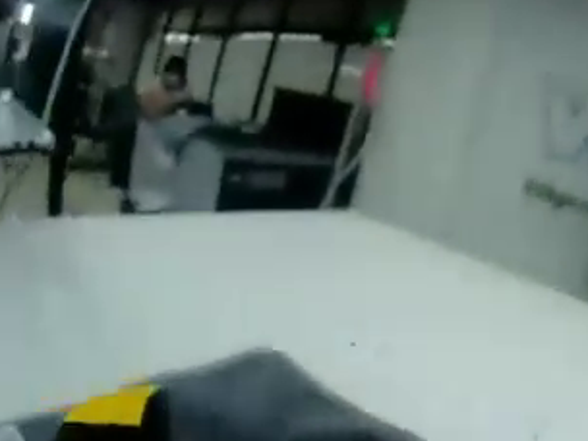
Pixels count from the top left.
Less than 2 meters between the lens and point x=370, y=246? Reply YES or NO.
YES
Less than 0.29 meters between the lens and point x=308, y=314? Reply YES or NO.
NO
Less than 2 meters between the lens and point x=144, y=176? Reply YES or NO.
NO
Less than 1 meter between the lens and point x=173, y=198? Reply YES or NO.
NO
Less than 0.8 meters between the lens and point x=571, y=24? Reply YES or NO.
NO
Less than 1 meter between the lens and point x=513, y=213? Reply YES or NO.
NO
